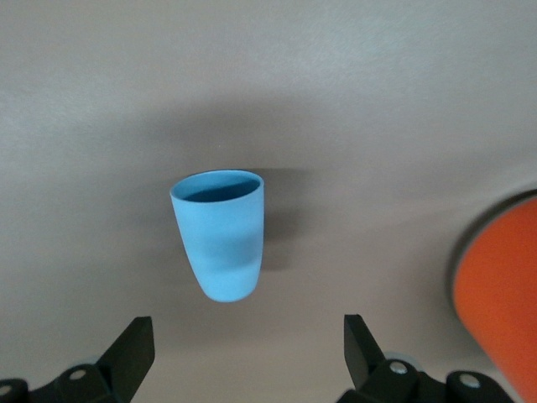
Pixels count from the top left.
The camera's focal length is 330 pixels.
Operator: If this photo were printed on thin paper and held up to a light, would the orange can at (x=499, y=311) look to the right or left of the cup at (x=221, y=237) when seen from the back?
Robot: left
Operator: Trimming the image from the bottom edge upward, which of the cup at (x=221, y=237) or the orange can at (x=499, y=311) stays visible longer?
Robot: the cup
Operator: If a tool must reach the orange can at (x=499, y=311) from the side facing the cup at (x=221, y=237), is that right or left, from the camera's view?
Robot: left
